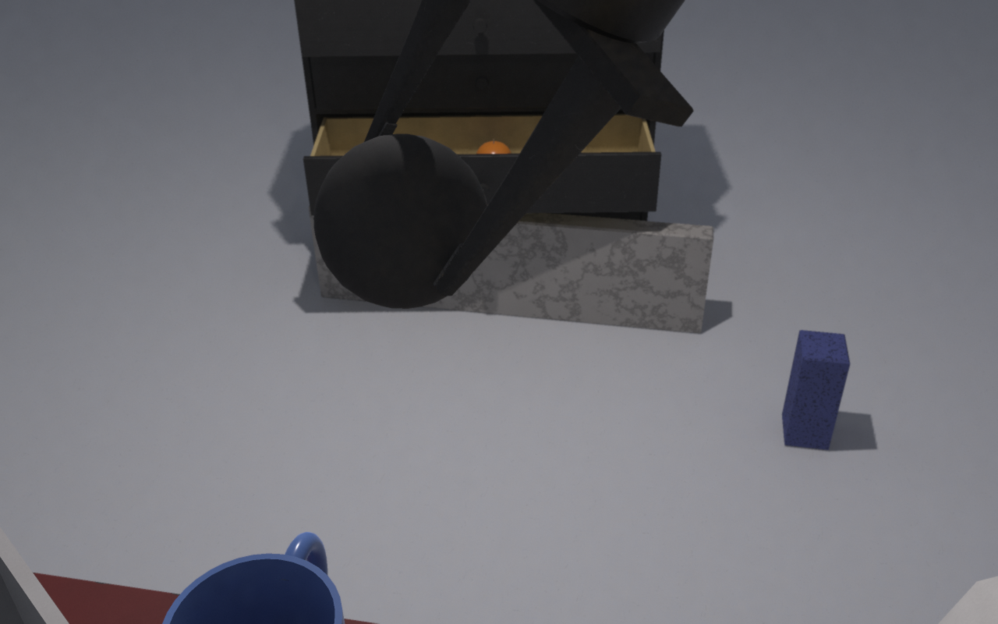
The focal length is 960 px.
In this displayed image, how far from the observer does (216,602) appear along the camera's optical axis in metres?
0.416

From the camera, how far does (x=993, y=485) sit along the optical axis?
1764 millimetres

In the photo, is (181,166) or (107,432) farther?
(181,166)

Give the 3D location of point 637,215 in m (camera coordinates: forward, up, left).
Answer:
(2.214, 0.221, -0.318)

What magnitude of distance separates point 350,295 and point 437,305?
0.685 ft

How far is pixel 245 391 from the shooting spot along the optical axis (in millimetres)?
2010

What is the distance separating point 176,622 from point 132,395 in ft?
5.664

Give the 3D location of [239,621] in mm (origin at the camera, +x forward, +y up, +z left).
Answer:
(431, -138, 116)

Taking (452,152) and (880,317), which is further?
(880,317)

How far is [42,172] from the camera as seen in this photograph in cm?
283.7

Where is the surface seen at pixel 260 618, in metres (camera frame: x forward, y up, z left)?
(0.436, -0.139, 0.108)

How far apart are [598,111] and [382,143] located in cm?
8.0

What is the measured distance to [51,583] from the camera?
1.689 feet

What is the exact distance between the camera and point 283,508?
5.710ft

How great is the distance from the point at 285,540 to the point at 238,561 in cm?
132.4

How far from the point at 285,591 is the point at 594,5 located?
0.299m

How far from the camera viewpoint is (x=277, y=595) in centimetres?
42.8

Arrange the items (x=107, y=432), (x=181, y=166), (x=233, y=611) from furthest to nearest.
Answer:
(x=181, y=166) > (x=107, y=432) > (x=233, y=611)

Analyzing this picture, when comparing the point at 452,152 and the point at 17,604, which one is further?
the point at 17,604

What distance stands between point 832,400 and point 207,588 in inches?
61.04

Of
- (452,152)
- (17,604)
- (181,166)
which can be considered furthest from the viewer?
(181,166)

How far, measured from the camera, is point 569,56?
199.5cm

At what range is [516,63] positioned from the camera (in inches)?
78.87
